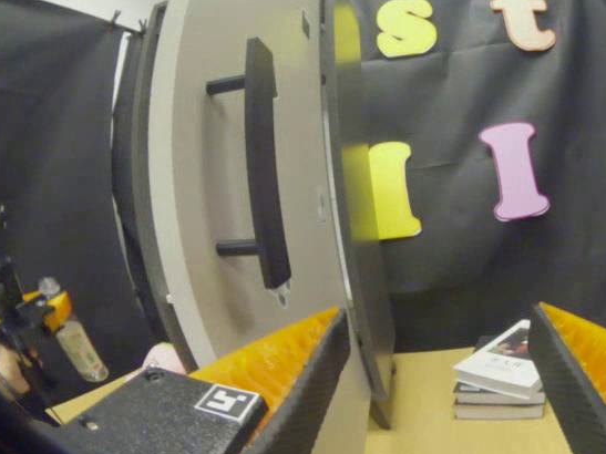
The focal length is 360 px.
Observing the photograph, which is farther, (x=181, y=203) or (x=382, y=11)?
(x=382, y=11)

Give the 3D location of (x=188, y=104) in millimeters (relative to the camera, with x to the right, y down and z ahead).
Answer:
(-62, -64, 164)

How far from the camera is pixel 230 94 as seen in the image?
0.210 m

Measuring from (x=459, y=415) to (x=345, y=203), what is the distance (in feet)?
1.673

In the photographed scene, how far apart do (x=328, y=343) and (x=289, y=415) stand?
0.164 feet

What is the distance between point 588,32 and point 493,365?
3.580ft

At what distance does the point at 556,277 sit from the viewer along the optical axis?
81.4cm

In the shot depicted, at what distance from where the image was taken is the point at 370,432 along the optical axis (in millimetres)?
606

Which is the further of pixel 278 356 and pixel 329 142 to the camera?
pixel 329 142

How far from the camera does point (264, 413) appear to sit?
0.086 meters

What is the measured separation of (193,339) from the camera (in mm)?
165

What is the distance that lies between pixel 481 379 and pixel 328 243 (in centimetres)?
40.2

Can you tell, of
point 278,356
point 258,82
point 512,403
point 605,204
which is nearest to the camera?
point 278,356

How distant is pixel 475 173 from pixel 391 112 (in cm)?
31.5

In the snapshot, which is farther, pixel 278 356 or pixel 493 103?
pixel 493 103

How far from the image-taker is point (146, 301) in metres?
1.074

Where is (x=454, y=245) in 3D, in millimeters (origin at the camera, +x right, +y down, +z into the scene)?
(408, 64, 907)

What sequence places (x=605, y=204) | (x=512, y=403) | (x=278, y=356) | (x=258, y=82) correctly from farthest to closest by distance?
(x=605, y=204) > (x=512, y=403) > (x=258, y=82) > (x=278, y=356)

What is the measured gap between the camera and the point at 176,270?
0.160 metres

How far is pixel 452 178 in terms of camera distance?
91.0 centimetres

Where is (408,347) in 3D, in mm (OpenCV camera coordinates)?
(280, 413, 976)

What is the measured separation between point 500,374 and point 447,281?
44.2cm

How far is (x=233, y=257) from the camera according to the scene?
0.206 metres
